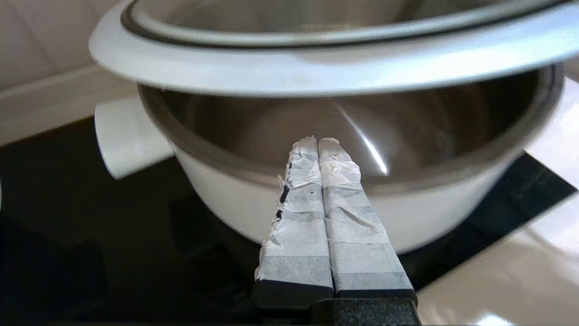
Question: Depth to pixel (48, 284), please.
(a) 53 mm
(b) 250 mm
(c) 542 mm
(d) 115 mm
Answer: b

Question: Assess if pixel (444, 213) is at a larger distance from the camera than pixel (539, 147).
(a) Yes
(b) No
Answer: b

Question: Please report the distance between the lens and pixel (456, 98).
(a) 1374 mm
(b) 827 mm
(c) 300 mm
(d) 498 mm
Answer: c

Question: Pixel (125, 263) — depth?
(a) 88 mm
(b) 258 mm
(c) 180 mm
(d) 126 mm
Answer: b

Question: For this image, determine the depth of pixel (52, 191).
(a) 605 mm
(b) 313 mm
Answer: b

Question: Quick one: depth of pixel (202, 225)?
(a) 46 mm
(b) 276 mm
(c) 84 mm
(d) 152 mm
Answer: b

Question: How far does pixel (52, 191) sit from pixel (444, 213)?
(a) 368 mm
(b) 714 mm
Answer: a

